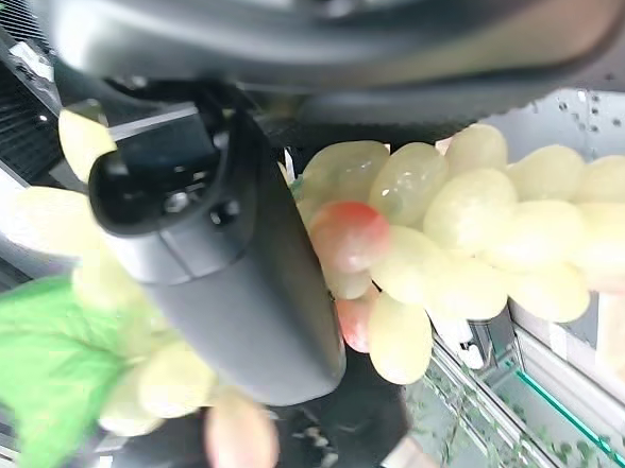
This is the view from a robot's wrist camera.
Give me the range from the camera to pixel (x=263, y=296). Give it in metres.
0.066
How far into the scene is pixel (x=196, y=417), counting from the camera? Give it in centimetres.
13.8
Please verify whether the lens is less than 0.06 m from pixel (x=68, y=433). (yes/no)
No.
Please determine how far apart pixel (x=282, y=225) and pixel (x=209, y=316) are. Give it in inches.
1.0
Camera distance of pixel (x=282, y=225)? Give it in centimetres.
6.8
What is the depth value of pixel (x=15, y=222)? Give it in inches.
4.0
